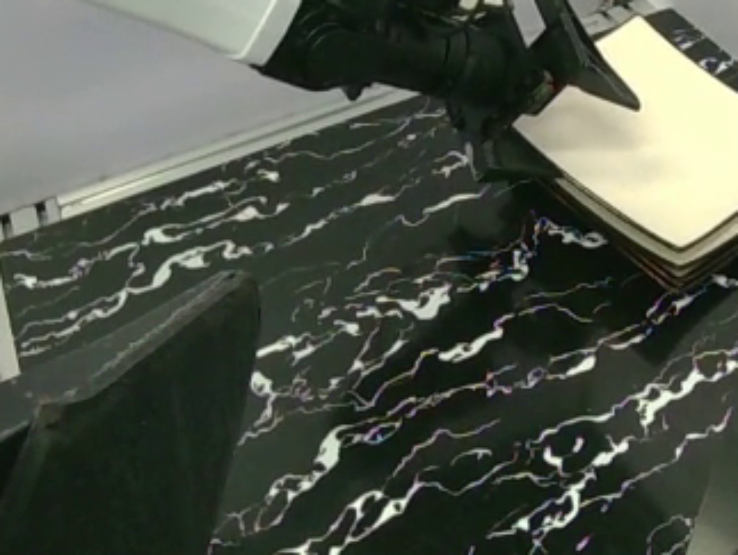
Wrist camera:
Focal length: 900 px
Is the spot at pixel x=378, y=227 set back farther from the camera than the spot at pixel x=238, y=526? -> yes
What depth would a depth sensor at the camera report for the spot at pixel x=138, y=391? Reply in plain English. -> I'd estimate 11.2 centimetres.
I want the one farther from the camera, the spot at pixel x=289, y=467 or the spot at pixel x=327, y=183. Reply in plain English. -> The spot at pixel x=327, y=183, it's more distant.
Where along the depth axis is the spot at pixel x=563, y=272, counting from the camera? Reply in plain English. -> It's about 71.1 centimetres away.
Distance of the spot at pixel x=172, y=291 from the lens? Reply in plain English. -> About 75.1 centimetres from the camera.
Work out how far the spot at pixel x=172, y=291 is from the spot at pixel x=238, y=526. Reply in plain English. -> About 21.4 centimetres apart.
